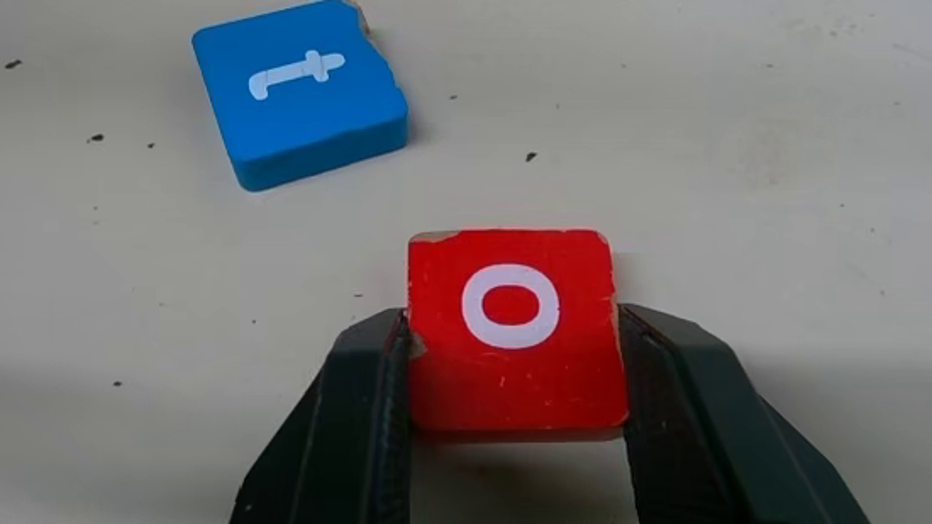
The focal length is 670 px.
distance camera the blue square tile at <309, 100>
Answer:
Estimated at 116 mm.
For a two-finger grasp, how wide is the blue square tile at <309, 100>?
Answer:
My estimate is 31 mm.
